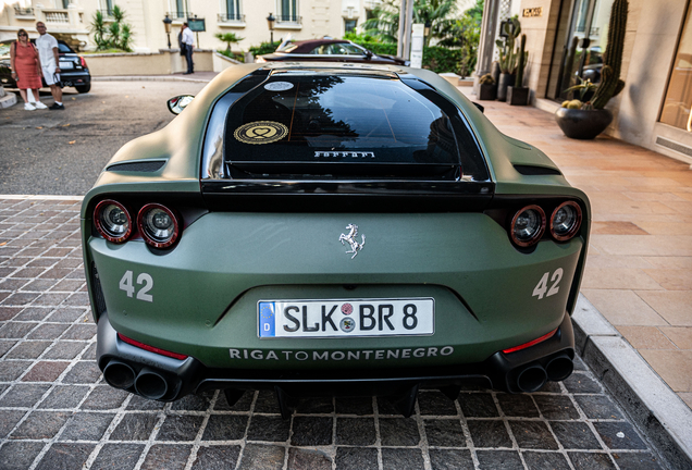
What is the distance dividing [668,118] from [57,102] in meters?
13.3

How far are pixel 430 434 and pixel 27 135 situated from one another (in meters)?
10.2

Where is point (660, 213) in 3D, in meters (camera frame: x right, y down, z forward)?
(3.27, -0.22, 5.52)

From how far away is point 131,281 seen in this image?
1.92 metres

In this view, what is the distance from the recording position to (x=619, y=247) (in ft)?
14.8

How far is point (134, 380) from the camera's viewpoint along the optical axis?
6.56 ft

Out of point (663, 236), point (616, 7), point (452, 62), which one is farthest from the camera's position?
point (452, 62)

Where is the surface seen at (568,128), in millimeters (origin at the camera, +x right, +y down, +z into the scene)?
(4056, -1934, 9680)

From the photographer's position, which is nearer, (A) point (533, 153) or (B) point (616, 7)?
(A) point (533, 153)

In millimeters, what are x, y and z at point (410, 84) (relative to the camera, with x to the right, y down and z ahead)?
(342, -795, 2803)

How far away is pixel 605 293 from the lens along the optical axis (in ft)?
11.9

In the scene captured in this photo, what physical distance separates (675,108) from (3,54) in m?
17.5

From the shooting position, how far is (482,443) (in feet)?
7.50

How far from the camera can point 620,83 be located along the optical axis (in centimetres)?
943

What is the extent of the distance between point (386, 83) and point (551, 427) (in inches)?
73.2

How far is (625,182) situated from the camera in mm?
6809

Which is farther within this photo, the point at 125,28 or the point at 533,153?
the point at 125,28

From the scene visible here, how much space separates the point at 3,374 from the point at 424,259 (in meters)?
2.27

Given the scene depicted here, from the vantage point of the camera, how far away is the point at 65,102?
1436 centimetres

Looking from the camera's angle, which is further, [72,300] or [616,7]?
[616,7]

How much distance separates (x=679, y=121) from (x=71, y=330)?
29.8ft

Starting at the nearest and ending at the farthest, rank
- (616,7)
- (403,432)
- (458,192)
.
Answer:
(458,192) < (403,432) < (616,7)

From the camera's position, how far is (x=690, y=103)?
820cm
